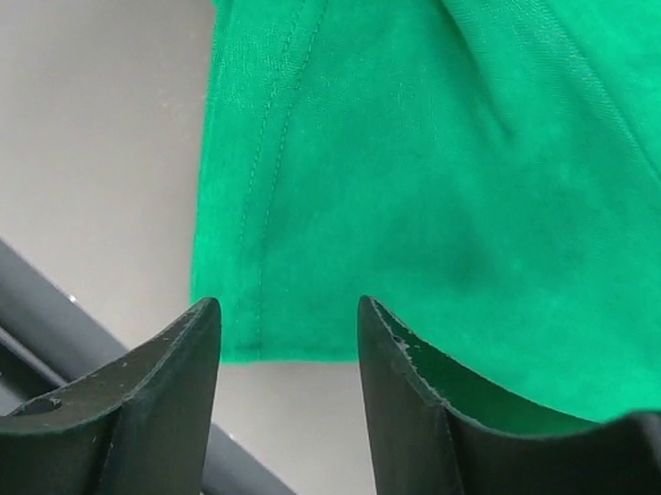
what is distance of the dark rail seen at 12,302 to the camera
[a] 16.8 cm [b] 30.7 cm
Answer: [a]
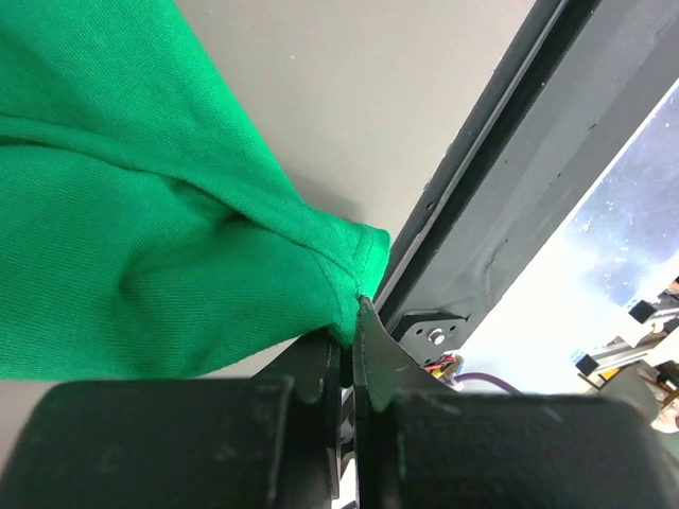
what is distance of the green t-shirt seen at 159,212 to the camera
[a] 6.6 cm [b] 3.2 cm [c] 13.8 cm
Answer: [c]
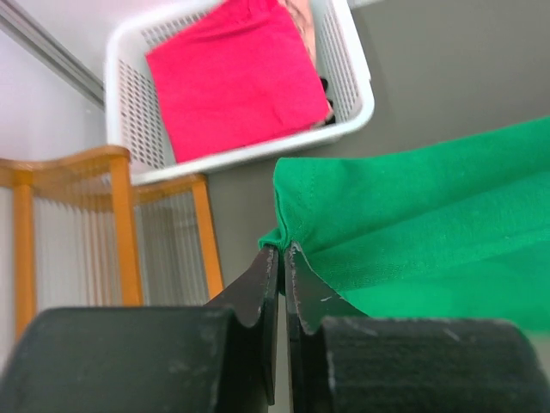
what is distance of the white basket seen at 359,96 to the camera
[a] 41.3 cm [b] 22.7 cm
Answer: [a]
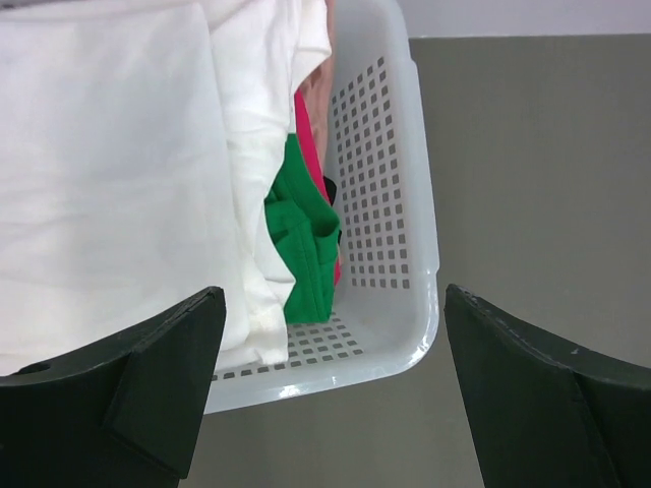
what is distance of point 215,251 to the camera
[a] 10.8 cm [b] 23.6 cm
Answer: [b]
